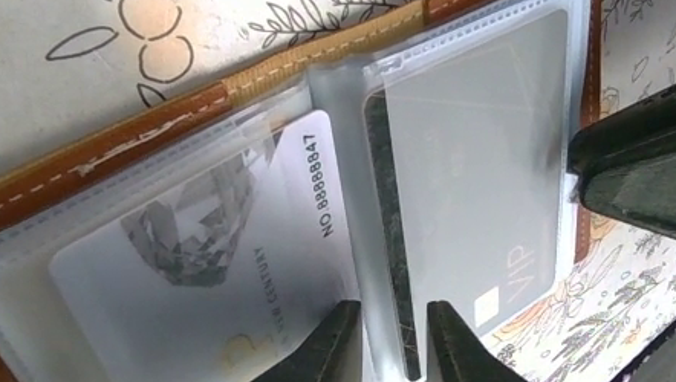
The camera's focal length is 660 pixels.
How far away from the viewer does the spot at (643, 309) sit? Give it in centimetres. around 27.7 cm
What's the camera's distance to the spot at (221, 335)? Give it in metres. around 0.129 m
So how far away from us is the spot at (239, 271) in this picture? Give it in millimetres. around 126 mm
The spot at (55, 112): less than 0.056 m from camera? no
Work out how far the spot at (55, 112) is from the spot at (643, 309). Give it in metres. around 0.256 m
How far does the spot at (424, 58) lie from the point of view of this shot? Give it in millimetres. around 131 mm
